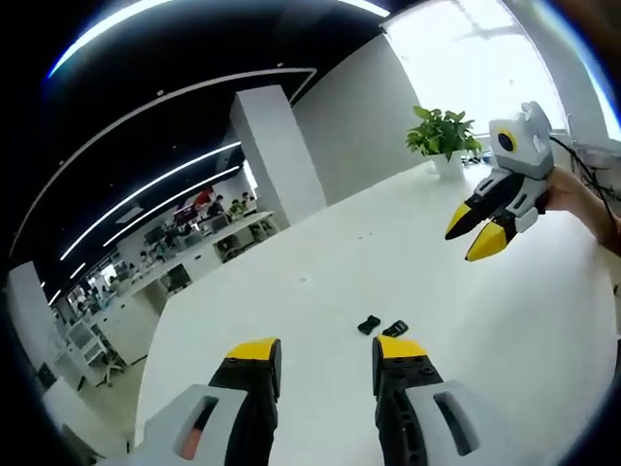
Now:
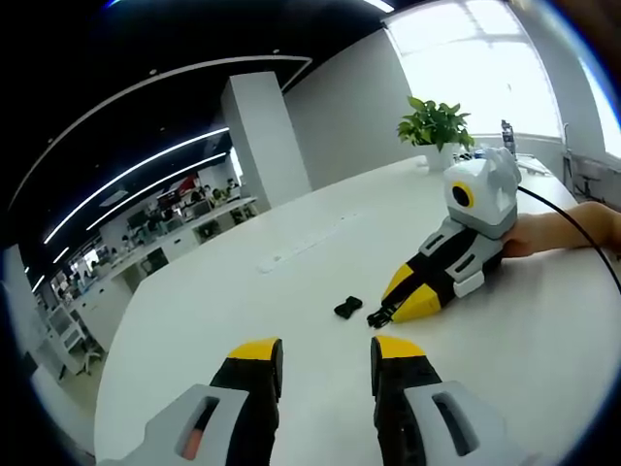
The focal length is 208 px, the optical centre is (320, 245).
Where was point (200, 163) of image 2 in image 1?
[214, 178]
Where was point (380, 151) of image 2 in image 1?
[392, 158]
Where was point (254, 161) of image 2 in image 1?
[268, 175]
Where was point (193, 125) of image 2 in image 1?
[205, 141]
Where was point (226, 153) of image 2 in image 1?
[239, 167]
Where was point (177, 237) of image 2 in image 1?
[197, 253]
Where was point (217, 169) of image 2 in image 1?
[232, 183]
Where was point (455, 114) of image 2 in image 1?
[461, 121]
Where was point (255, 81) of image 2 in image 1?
[262, 95]
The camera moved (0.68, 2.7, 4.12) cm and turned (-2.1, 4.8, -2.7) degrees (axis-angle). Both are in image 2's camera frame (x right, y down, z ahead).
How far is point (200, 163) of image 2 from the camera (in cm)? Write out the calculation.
Match in image 1: (214, 178)
Lens distortion: too large to triangulate
Estimated depth ≈ 390.2 cm
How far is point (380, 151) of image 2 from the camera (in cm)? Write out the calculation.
Match in image 1: (392, 158)
Lens distortion: too large to triangulate
Estimated depth ≈ 226.7 cm
